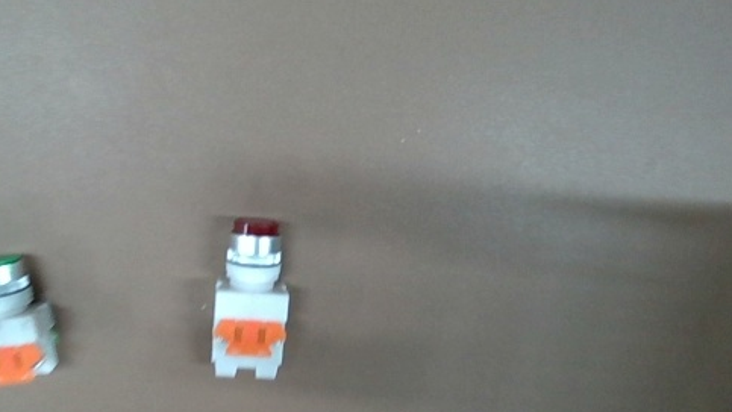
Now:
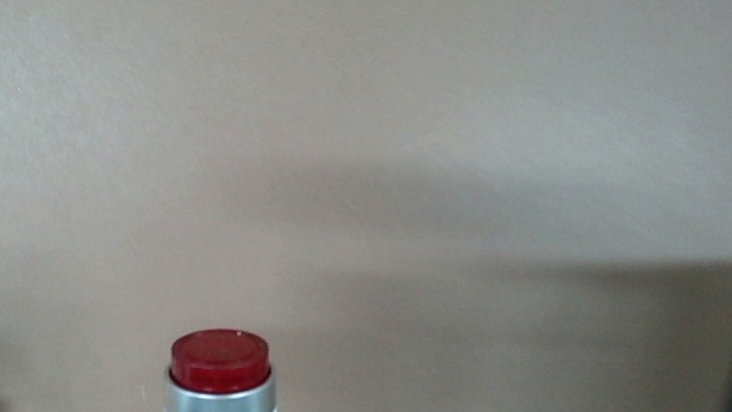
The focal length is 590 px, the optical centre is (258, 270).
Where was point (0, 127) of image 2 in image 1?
[82, 33]
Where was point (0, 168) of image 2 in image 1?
[79, 75]
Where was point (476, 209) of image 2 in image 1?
[537, 143]
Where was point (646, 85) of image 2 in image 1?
[710, 28]
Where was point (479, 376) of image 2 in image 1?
[527, 308]
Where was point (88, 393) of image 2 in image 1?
[149, 304]
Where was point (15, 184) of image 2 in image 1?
[93, 91]
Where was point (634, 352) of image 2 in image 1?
[675, 292]
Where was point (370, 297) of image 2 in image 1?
[429, 224]
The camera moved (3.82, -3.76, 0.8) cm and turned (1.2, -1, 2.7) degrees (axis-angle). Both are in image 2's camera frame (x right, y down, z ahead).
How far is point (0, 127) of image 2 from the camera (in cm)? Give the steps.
Same point in image 1: (82, 33)
Lens distortion: small
Corrected for the turn = (82, 33) rotated by (-1.2, 1, -2.7) degrees = (84, 57)
Disparity in x = 84 - 0 = 84 px
Pixels from centre = 84 - 258 = -174 px
Depth = (focal length × move right - pixels from centre × move ahead) / disparity = (590 × 3.82 - (-174) × 0.8) / 84 = (2253.8 - (-139.2)) / 84 = 2393 / 84 = 28.5 cm
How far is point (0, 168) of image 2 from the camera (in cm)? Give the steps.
Same point in image 1: (79, 75)
Lens distortion: small
Corrected for the turn = (79, 75) rotated by (-1.2, 1, -2.7) degrees = (83, 98)
Disparity in x = 83 - 0 = 83 px
Pixels from centre = 83 - 258 = -175 px
Depth = (focal length × move right - pixels from centre × move ahead) / disparity = (590 × 3.82 - (-175) × 0.8) / 83 = (2253.8 - (-140)) / 83 = 2393.8 / 83 = 28.8 cm
